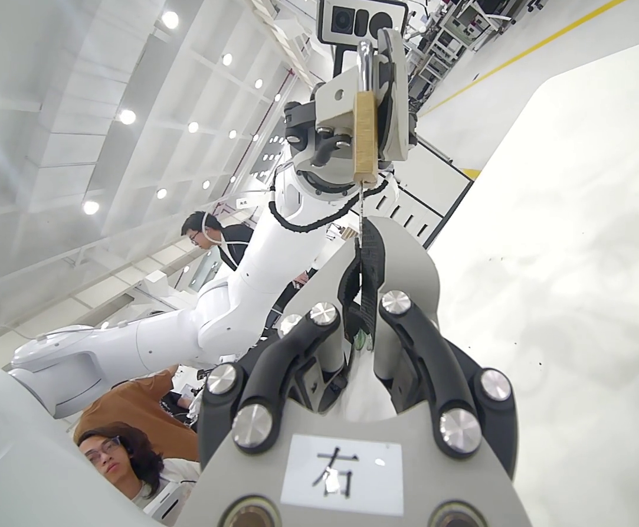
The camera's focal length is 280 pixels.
From the lens, the surface at (85, 258) is about 4.46 m away.
From the lens, the surface at (599, 444) is about 0.18 m away.
From the lens, the surface at (104, 293) is about 4.84 m away.
